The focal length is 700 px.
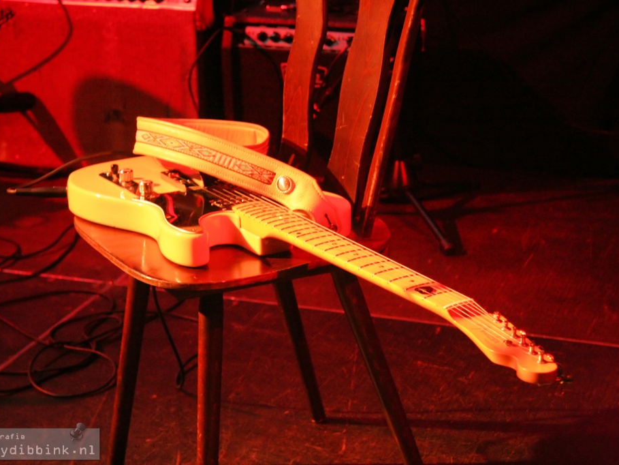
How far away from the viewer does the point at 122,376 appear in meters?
1.01

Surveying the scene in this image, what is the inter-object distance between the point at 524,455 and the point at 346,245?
26.4 inches

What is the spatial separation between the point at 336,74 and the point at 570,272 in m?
1.04

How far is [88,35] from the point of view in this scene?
2.51m

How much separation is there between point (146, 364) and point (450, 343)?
67cm

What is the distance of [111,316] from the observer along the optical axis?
1646mm

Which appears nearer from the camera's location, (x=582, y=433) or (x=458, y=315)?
(x=458, y=315)

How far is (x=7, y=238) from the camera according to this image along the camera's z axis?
2095 mm

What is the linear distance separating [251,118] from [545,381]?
2.26 metres

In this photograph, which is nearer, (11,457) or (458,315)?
(458,315)

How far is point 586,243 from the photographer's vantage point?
2.14m

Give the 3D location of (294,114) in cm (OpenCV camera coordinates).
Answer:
(-2, -18, 107)

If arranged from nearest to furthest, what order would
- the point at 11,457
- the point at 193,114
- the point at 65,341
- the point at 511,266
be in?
1. the point at 11,457
2. the point at 65,341
3. the point at 511,266
4. the point at 193,114

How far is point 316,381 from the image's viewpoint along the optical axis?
133cm

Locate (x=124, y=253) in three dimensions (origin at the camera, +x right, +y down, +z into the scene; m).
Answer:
(-0.22, 0.02, 0.81)

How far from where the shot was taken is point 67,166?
112 centimetres

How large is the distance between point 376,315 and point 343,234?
853mm

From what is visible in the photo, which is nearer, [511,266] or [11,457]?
[11,457]

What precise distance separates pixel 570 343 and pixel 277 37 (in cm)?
148

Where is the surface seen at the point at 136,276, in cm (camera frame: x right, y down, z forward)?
(-19, 5, 76)

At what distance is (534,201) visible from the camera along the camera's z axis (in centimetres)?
250

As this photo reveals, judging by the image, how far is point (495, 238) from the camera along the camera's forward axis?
218 cm

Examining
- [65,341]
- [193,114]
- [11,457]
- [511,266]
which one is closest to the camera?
[11,457]
